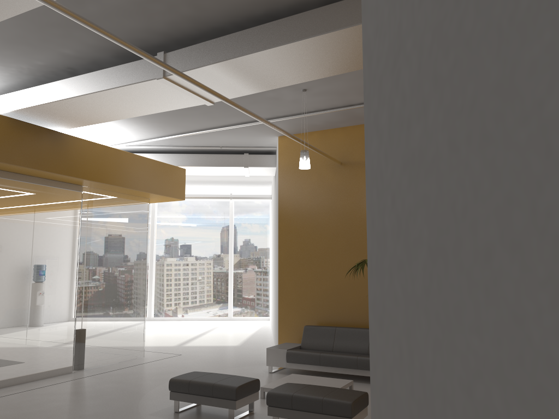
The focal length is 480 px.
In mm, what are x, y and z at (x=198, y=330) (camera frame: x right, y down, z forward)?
(-2406, 3613, 14465)

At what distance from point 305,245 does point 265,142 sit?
2.52m

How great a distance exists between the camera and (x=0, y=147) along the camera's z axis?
22.8ft

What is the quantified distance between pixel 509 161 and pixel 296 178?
29.5ft

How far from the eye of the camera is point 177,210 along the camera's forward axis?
58.3ft

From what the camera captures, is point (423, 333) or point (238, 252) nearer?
point (423, 333)

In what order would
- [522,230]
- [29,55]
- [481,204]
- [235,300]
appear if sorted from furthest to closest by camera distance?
[235,300] > [29,55] > [481,204] > [522,230]

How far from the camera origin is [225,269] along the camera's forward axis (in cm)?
1757

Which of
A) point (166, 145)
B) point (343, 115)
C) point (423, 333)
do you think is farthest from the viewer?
point (166, 145)

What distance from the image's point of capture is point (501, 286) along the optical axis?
2.37ft

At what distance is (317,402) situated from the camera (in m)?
5.09

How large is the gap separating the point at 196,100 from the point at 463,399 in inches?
240

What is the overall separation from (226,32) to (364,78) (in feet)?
14.3

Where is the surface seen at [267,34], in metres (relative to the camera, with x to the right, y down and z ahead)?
(-0.12, -1.85, 5.09)

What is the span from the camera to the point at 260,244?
17.7m

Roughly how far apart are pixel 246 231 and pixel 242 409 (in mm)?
11798

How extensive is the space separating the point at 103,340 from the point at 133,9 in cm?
622

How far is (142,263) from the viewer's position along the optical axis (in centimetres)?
1001

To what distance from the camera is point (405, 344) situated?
1201 millimetres

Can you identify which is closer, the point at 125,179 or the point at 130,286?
the point at 125,179

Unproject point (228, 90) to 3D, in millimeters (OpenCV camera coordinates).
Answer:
(-649, -1516, 6154)

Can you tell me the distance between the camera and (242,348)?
435 inches

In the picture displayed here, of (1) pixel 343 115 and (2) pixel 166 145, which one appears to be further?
(2) pixel 166 145
